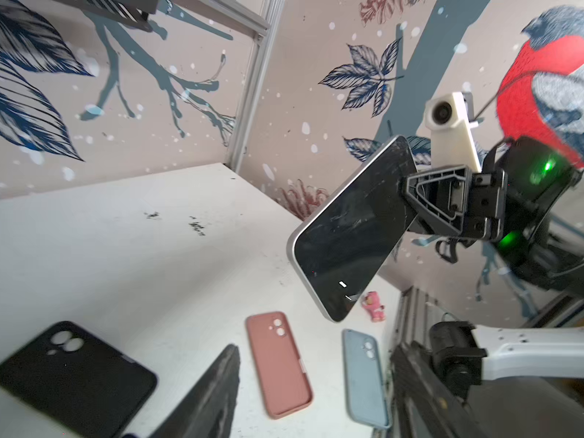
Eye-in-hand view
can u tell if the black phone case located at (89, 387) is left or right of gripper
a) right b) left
b) left
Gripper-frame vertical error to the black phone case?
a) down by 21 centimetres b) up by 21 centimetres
a) down by 21 centimetres
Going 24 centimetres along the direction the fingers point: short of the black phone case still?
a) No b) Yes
a) No
